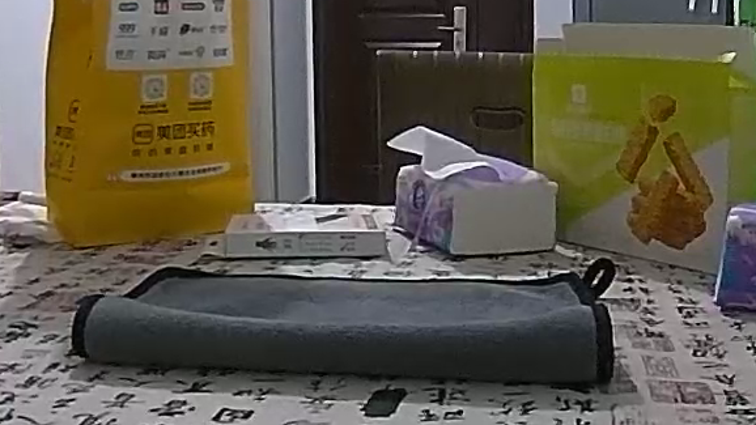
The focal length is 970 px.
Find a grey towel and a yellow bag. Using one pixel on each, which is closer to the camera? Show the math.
Grey towel: pixel (267, 323), depth ≈ 51.4 cm
Yellow bag: pixel (144, 52), depth ≈ 80.1 cm
Compare the depths: 51.4 < 80.1
Closer to the camera: grey towel
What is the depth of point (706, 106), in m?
0.693
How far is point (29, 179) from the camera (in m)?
3.244
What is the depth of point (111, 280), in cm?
72.9
